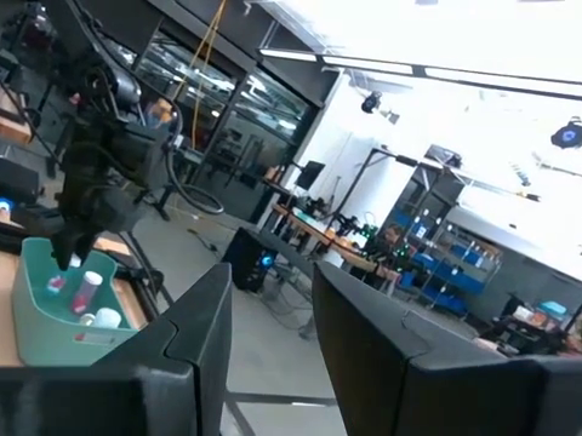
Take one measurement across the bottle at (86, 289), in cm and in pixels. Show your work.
Physical size ≈ 6.5 cm
Edge pixels: (75, 313), (95, 273)
Size in pixels = √((95 - 75)² + (313 - 273)²) = 45 px
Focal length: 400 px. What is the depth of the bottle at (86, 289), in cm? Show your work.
Depth = focal length · physical size / size in pixels = 400 · 6.5 / 45 = 57.8 cm
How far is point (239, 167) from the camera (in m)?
5.380
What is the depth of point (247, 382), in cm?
226.1
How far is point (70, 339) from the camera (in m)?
0.431
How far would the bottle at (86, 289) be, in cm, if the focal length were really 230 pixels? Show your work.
Depth = focal length · physical size / size in pixels = 230 · 6.5 / 45 = 33.2 cm
